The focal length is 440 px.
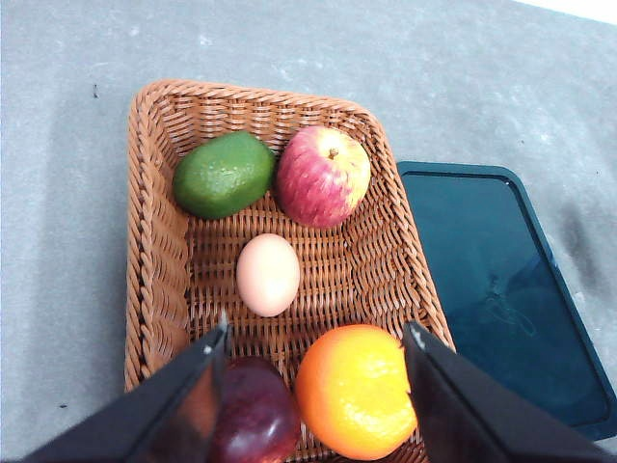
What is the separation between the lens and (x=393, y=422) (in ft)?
0.814

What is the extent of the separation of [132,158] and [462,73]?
0.435 meters

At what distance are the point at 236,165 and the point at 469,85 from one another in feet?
1.215

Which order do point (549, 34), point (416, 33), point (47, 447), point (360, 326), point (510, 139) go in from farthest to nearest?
point (549, 34), point (416, 33), point (510, 139), point (360, 326), point (47, 447)

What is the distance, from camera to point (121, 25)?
0.421 m

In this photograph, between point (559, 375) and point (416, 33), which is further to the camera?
point (416, 33)

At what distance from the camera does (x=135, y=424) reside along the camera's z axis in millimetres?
78

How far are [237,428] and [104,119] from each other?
0.908 ft

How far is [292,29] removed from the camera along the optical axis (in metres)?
0.497

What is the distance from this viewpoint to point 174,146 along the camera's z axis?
0.338 metres

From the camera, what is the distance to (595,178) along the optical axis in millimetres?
538

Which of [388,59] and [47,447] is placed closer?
[47,447]

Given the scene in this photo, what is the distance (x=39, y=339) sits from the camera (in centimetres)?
27.4

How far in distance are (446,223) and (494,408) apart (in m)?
0.357

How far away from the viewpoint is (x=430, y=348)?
0.108 m

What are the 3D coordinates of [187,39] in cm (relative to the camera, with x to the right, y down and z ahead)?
(-13.3, -19.1, 43.8)

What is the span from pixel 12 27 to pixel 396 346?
16.47 inches

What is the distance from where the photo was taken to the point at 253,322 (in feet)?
1.017

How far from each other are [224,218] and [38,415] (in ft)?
0.560

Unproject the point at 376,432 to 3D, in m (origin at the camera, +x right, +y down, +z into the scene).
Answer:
(0.031, 0.112, 0.245)

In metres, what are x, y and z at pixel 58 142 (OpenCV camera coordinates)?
(-0.204, -0.069, 0.343)

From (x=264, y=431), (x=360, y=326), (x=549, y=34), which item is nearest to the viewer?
(x=264, y=431)

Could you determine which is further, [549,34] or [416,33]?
[549,34]
